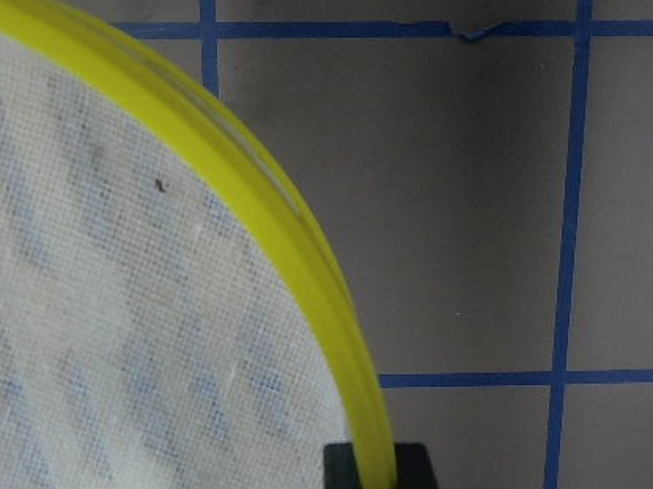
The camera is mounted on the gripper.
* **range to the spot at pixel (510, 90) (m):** 0.471
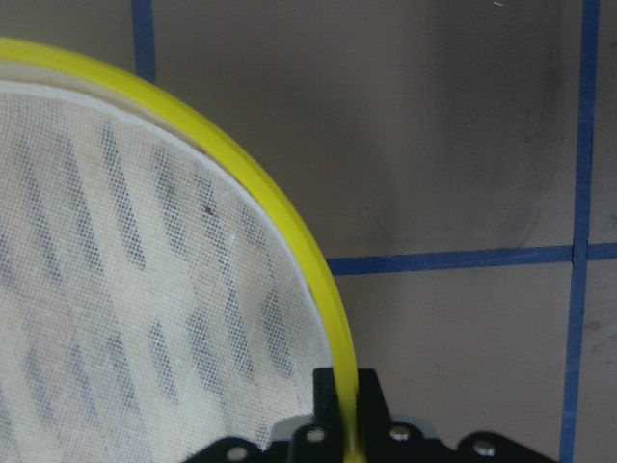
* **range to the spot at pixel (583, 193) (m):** 0.263
